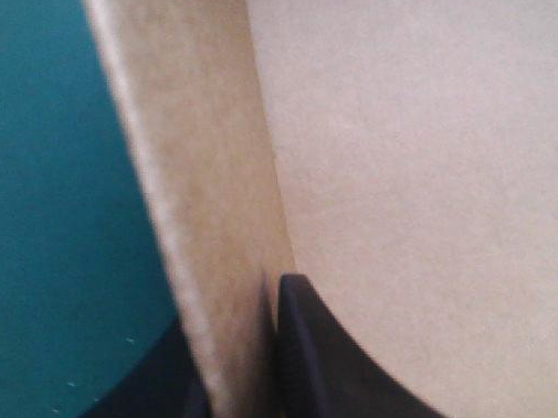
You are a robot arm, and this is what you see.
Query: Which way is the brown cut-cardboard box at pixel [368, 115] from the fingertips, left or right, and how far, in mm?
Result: right by 37
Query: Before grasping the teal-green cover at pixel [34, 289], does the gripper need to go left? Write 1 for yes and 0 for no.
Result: 1
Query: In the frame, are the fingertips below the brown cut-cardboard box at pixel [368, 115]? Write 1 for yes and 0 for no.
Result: 1
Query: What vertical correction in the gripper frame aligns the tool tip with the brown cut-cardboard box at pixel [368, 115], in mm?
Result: up by 28
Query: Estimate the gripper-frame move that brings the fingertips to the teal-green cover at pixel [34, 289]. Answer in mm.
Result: left by 80 / down by 40 / forward by 74
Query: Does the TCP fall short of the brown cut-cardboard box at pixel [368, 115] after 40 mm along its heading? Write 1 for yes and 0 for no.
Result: 1
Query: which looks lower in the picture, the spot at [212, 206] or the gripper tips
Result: the gripper tips
